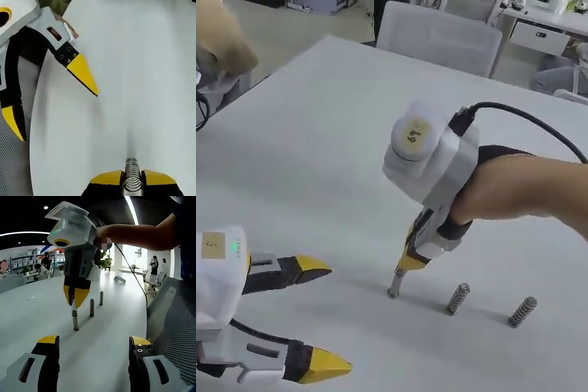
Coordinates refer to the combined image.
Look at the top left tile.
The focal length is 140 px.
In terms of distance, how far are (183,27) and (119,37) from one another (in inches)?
6.41

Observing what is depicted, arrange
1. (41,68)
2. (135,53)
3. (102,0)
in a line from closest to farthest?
1. (135,53)
2. (41,68)
3. (102,0)

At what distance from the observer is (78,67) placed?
0.139 metres

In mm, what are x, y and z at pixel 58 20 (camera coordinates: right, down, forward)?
(-50, -90, 137)

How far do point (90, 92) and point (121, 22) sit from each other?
185 mm

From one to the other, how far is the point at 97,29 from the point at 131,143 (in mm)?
251

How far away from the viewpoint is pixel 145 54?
23.5 centimetres

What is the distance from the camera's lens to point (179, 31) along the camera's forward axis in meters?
0.246

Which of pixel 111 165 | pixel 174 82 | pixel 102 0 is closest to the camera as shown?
pixel 111 165

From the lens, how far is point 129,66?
23.1 cm

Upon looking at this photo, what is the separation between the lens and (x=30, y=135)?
227 millimetres

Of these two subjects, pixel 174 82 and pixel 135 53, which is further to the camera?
pixel 135 53

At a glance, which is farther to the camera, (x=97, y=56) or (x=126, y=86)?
(x=97, y=56)

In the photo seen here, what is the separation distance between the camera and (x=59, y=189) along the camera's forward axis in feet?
0.598

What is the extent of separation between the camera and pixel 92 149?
0.195 m

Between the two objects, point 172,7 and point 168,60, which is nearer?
point 168,60

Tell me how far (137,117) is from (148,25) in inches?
8.47

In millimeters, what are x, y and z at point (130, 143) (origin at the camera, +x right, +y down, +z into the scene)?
(47, 67, 186)

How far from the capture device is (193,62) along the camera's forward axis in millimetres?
212

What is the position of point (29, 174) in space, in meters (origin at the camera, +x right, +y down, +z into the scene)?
(-0.148, 0.144, 0.217)

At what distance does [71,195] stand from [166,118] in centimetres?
20.0

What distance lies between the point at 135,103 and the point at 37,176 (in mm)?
216

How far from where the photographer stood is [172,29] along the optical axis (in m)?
0.249
